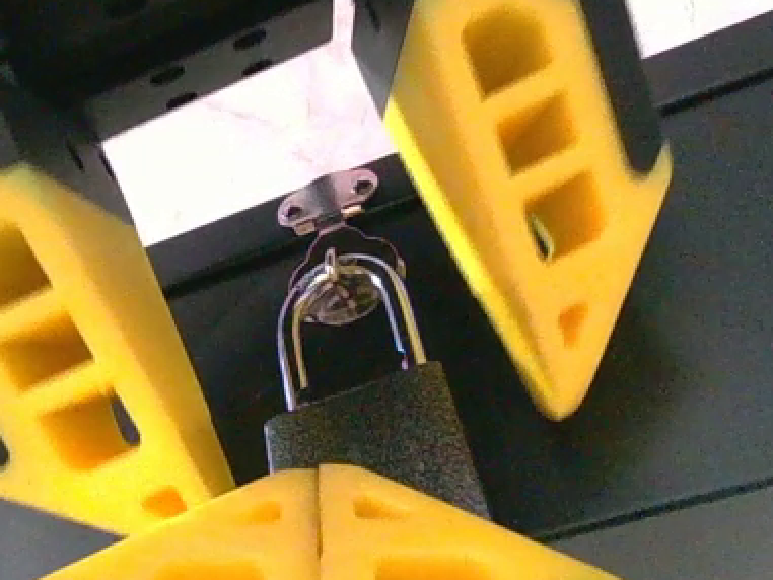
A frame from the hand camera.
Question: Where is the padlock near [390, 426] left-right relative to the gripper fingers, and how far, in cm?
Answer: Right by 1.1 centimetres.

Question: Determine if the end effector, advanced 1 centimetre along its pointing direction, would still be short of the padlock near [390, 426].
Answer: Yes.

